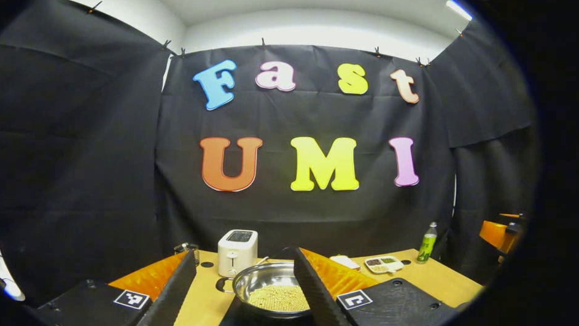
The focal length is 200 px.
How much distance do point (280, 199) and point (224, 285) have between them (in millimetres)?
516

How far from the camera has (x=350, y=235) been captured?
2.890 ft

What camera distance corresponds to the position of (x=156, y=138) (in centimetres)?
84.9

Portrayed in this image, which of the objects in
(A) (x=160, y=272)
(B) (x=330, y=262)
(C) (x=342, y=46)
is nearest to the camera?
(A) (x=160, y=272)

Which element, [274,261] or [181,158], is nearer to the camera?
[274,261]

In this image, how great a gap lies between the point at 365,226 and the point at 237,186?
67.0 cm

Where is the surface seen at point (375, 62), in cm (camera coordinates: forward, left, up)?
(107.7, -62.1, 75.1)

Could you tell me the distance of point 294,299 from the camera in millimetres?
384

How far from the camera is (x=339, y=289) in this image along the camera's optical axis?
8.3cm

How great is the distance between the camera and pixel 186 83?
935 millimetres

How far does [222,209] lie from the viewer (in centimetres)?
84.5

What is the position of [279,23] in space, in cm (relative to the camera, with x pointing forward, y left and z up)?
(146.6, 0.5, 155.7)

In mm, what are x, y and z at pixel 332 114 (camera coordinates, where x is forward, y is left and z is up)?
(1004, -237, 289)

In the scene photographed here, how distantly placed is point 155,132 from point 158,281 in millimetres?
994

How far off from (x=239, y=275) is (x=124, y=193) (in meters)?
0.644

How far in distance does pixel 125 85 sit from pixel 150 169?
0.504 meters

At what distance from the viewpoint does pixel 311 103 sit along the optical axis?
100.0 centimetres

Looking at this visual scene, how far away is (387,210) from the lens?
2.940 feet

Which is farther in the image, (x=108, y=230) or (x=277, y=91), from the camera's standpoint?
(x=277, y=91)

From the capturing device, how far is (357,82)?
1.044m

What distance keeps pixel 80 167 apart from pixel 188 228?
0.609 metres

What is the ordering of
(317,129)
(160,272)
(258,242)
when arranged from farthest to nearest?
1. (317,129)
2. (258,242)
3. (160,272)

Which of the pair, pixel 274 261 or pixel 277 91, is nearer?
pixel 274 261
